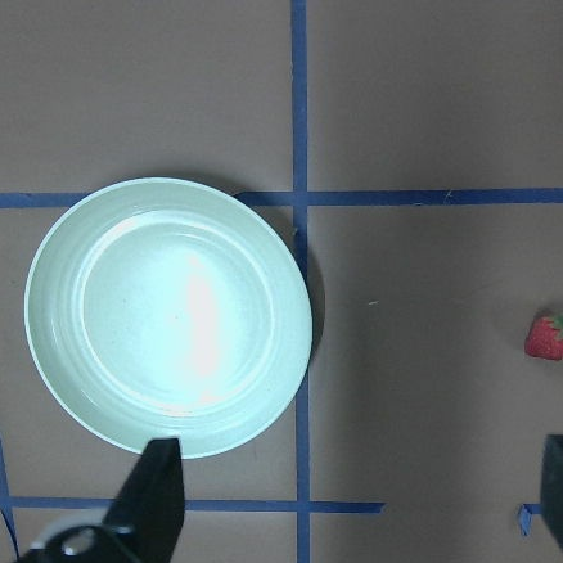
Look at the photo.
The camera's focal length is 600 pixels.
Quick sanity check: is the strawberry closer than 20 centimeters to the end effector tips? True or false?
false
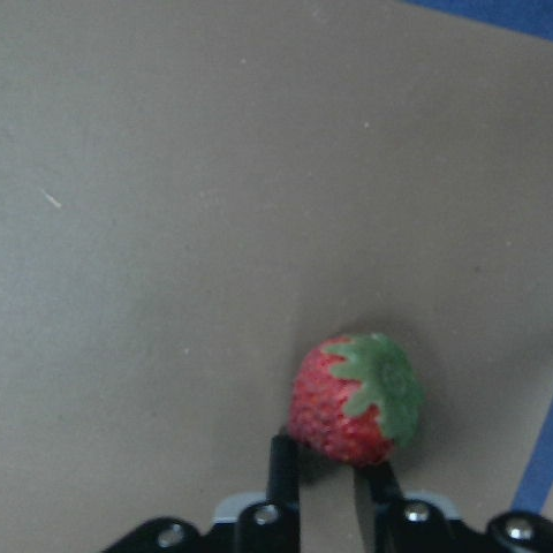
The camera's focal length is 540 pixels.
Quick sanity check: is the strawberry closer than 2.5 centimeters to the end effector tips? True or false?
false
